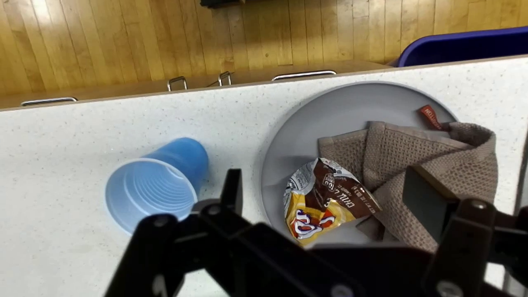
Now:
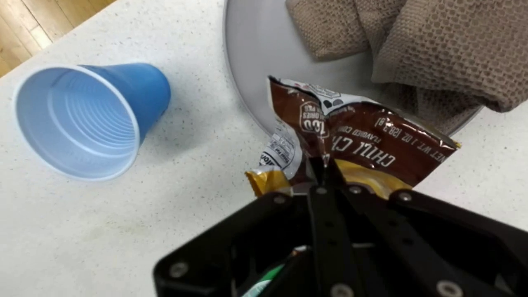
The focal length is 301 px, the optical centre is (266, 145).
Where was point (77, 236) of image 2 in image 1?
[65, 246]
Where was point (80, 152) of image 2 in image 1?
[133, 208]
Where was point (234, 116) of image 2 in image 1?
[247, 200]
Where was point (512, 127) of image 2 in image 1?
hidden
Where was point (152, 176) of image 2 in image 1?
hidden
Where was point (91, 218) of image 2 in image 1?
[87, 236]
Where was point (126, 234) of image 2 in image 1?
[113, 258]
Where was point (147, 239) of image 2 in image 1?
hidden
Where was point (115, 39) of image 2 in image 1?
[179, 115]
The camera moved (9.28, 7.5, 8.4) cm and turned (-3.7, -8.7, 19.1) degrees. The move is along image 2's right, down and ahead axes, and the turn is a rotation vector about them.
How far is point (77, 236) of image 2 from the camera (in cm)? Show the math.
Same point in image 1: (65, 246)
Lens distortion: small
With the camera's turn undone = (65, 246) rotated by (3.7, 8.7, -19.1) degrees = (164, 266)
Parallax in x = 164 - 77 = 87 px
Pixels from centre = 164 - 266 = -102 px
Depth = (focal length * move right - pixels from centre * move ahead) / parallax = (301 * 9.28 - (-102) * 8.4) / 87 = (2793.28 - (-856.8)) / 87 = 3650.08 / 87 = 42.0 cm
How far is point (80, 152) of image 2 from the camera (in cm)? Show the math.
Same point in image 1: (133, 208)
Lens distortion: small
With the camera's turn undone = (133, 208) rotated by (3.7, 8.7, -19.1) degrees = (208, 216)
Parallax in x = 208 - 80 = 128 px
Pixels from centre = 208 - 266 = -58 px
Depth = (focal length * move right - pixels from centre * move ahead) / parallax = (301 * 9.28 - (-58) * 8.4) / 128 = (2793.28 - (-487.2)) / 128 = 3280.48 / 128 = 25.6 cm
